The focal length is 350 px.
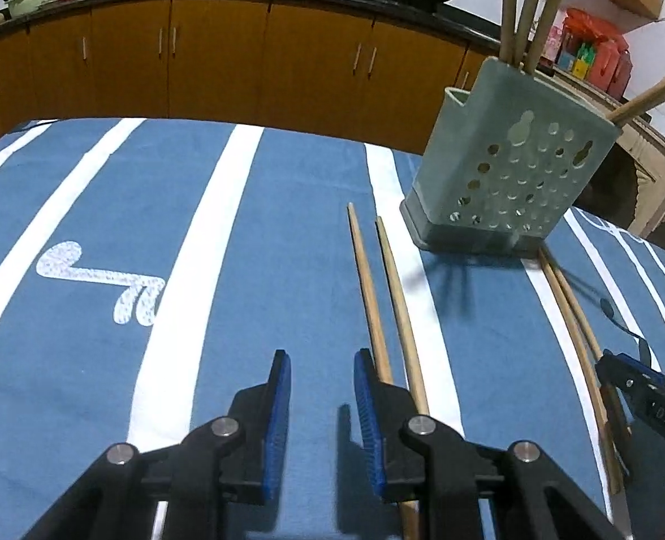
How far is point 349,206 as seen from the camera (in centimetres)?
26.3

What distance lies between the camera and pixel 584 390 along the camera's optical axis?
0.616 feet

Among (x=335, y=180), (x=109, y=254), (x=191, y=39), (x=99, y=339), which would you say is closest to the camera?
(x=99, y=339)

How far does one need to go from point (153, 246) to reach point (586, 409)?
1.014ft

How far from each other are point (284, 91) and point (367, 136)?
0.401 m

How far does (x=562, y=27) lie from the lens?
1.299m

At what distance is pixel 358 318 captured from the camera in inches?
7.67

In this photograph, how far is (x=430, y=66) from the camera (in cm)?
115.8

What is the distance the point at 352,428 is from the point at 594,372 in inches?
7.76

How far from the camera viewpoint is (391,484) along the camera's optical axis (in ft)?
0.209

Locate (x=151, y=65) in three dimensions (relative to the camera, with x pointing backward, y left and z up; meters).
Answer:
(-1.086, 0.724, 0.831)

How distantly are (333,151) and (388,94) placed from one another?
1.125 m

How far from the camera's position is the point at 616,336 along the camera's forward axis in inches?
9.29

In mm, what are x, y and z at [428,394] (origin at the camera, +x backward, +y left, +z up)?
(-169, -50, -65)

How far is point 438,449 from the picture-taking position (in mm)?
69

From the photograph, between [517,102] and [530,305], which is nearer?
[517,102]

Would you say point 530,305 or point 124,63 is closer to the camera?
point 530,305

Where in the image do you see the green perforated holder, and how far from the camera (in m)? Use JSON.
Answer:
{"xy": [510, 185], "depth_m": 0.213}
